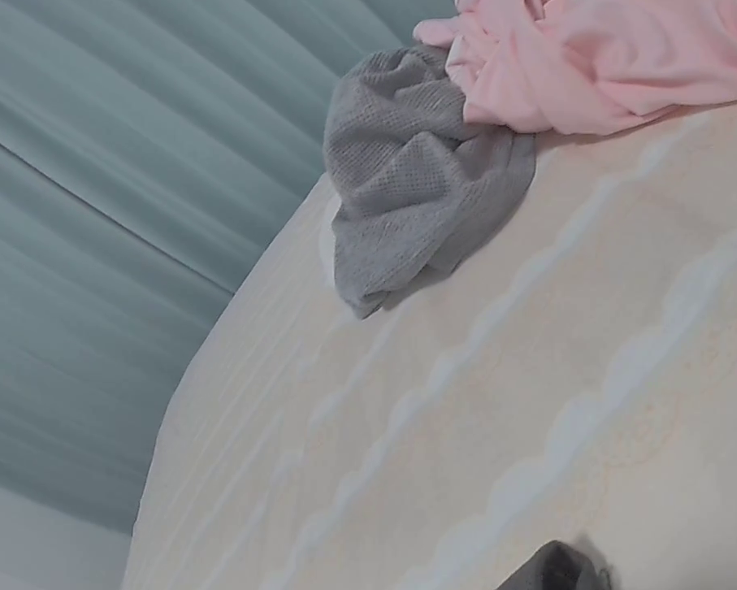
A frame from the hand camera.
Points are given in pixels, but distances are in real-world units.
The distance of the point at [374, 84] from the point at [697, 75] is about 18.3 centimeters.
The distance of the point at [231, 370] from the point at [415, 516] is about 54.0 centimeters.
The distance of the point at [257, 332] from the point at [177, 287] is about 110.6 centimeters.
